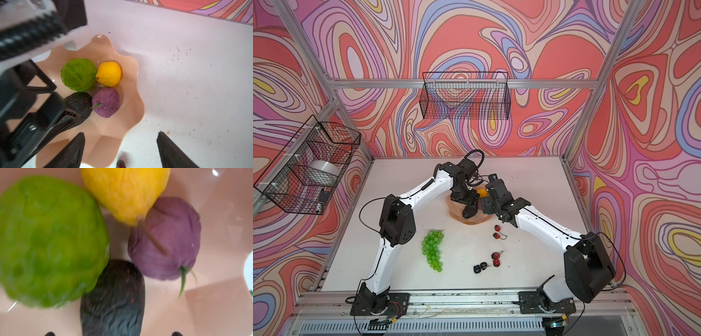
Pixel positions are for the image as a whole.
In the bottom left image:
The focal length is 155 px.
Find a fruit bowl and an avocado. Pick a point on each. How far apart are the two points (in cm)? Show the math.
Fruit bowl: at (225, 310), depth ~ 13.3 cm
Avocado: at (112, 317), depth ~ 10.9 cm
Difference in the image plane ~ 9.8 cm
Depth difference = 13.3 - 10.9 = 2.4 cm
Straight-line distance = sqrt(difference in the image plane**2 + depth difference**2) = sqrt(9.8**2 + 2.4**2) = 10.1 cm
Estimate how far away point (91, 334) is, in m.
0.115
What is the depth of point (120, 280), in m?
0.109
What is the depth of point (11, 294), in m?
0.076
